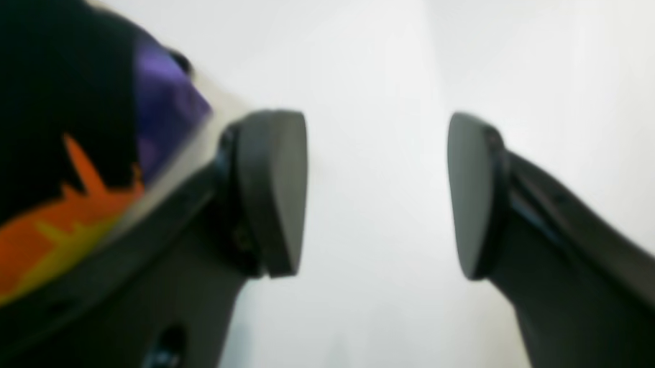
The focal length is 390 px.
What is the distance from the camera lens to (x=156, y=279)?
0.07 meters

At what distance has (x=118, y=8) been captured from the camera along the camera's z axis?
0.730 ft

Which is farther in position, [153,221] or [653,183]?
[653,183]

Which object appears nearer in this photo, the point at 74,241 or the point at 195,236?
the point at 195,236

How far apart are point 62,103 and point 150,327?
171mm

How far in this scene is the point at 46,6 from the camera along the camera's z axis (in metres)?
0.20

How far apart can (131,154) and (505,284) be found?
0.18m

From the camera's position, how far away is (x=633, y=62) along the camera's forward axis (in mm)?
246

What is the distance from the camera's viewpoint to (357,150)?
220 mm

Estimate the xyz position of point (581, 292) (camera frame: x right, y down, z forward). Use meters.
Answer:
(0.041, 0.018, 0.060)

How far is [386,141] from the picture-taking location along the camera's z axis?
0.728 ft

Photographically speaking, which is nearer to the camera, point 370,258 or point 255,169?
point 255,169

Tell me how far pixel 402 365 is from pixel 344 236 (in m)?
0.07

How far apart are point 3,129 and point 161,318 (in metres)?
0.18

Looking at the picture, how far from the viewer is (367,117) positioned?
22.4 cm

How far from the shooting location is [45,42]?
20.0 centimetres

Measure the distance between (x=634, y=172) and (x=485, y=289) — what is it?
13.0 cm

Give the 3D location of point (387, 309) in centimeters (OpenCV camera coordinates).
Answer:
(3.2, 6.5, 20.5)

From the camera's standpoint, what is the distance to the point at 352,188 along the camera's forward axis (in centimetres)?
21.5

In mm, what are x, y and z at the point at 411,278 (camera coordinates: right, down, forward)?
(46, 51, 209)

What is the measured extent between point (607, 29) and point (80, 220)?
334 millimetres
